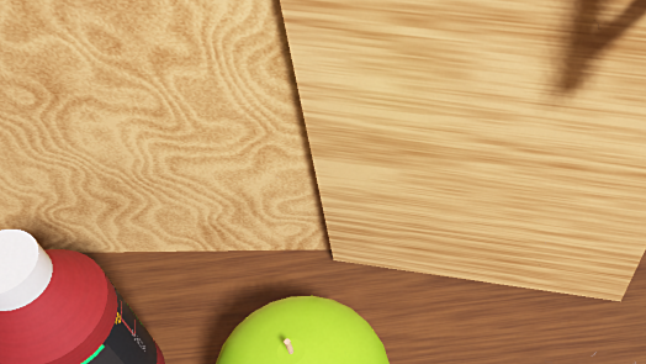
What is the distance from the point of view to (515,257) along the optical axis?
375 mm

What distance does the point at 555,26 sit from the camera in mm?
250

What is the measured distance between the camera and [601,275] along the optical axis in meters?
0.370

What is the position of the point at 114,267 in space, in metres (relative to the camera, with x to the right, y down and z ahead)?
(-0.121, 0.050, 0.443)

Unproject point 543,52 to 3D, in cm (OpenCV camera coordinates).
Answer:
(8.0, -4.7, 26.1)

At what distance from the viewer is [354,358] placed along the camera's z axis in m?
0.316

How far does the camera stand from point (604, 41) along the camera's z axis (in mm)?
250

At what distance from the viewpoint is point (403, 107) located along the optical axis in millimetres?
304

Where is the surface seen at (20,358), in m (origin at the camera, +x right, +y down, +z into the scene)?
(-0.123, 0.073, 0.314)

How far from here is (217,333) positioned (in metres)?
0.408

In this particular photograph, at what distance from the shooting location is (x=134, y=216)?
41.6cm

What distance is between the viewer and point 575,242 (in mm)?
352
